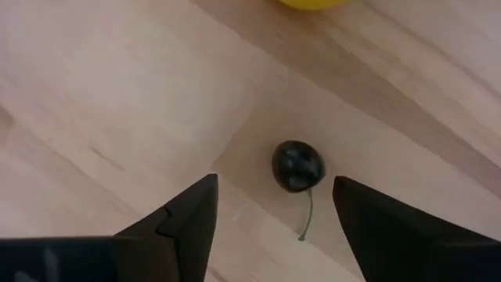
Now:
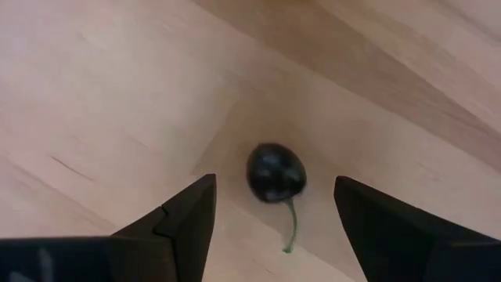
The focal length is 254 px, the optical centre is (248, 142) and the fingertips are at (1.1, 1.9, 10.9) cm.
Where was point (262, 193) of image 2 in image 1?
[286, 182]
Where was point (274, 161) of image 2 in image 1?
[295, 156]
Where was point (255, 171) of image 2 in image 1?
[280, 163]
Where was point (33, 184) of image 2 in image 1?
[68, 170]
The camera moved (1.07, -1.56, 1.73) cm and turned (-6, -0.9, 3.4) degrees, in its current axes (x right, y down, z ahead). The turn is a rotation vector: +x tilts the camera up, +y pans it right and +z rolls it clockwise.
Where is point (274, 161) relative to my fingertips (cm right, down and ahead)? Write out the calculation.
In image 1: (295, 156)
Lens distortion: small
With the camera's turn undone = (295, 156) rotated by (6, 0.9, -3.4) degrees = (299, 126)
Parallax in y = 126 - 161 = -35 px
Pixels from centre = 126 - 142 = -16 px
Depth = (focal length * move down - pixels from centre * move ahead) / parallax = (254 * (-1.56) - (-16) * 1.73) / (-35) = (-396.24 - (-27.68)) / (-35) = -368.56 / (-35) = 10.5 cm
Right of the camera = (x - centre x) * depth / focal length = (274 - 248) * 10.5 / 254 = 1.1 cm
Down from the camera = (y - centre y) * depth / focal length = (161 - 142) * 10.5 / 254 = 0.8 cm
From the fingertips = (right, down, depth) - fingertips = (1.1, 0.8, 10.5) - (1.1, 1.9, 10.9) = (0.0, -1.1, -0.4) cm
If I closed now, would that point be between the fingertips? maybe
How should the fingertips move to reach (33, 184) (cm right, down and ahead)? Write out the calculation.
In image 1: (68, 170)
Lens distortion: small
With the camera's turn undone = (68, 170) rotated by (6, 0.9, -3.4) degrees = (76, 153)
Parallax in x = 76 - 33 = 43 px
Pixels from centre = 76 - 248 = -172 px
Depth = (focal length * move right - pixels from centre * move ahead) / parallax = (254 * 1.07 - (-172) * 1.73) / 43 = (271.78 - (-297.56)) / 43 = 569.34 / 43 = 13.2 cm
Right of the camera = (x - centre x) * depth / focal length = (33 - 248) * 13.2 / 254 = -11.2 cm
Down from the camera = (y - centre y) * depth / focal length = (184 - 142) * 13.2 / 254 = 2.2 cm
From the fingertips = (right, down, depth) - fingertips = (-11.2, 2.2, 13.2) - (1.1, 1.9, 10.9) = (-12.3, 0.3, 2.3) cm
If I closed now, would that point be between the fingertips? no
